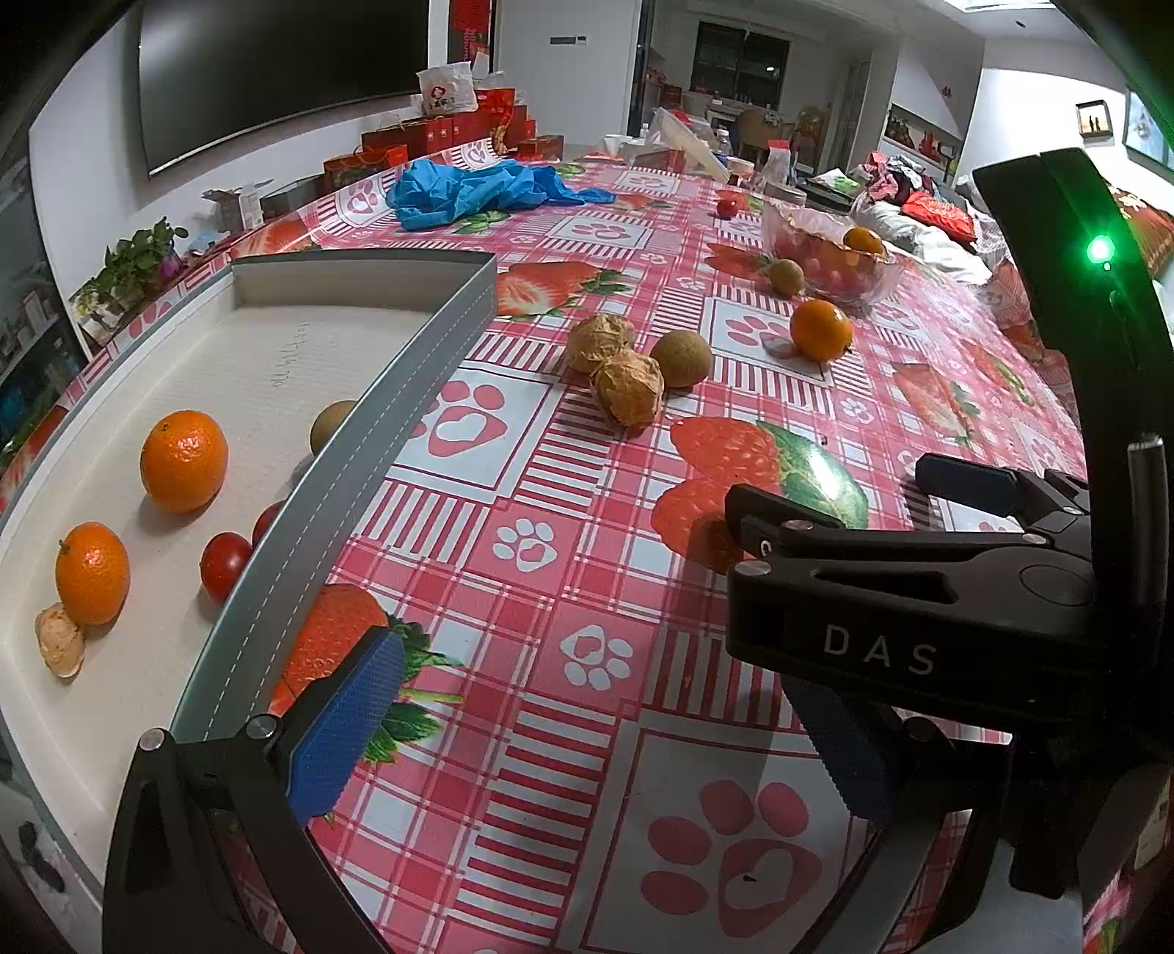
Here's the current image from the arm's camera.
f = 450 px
Query: If a cloth were dragged sideways across the view toward the left, which would be the final one it met, the pale papery husk at 629,382 or the cherry tomato at 226,555?
Result: the cherry tomato
Query: Someone told to hand over the left one of the cherry tomato at 226,555 and the pale papery husk at 629,382, as seen in this photo, gives the cherry tomato at 226,555. Was that wrong?
Result: no
Query: Which half of the frame is the worse place to drop a tool that must not touch the part of the shallow white-floored tray at 263,369, right or left?
Result: left
Query: Suppose a half-photo thumbnail must exclude the part of the shallow white-floored tray at 263,369. Which half, right or left, should it show?
Result: right
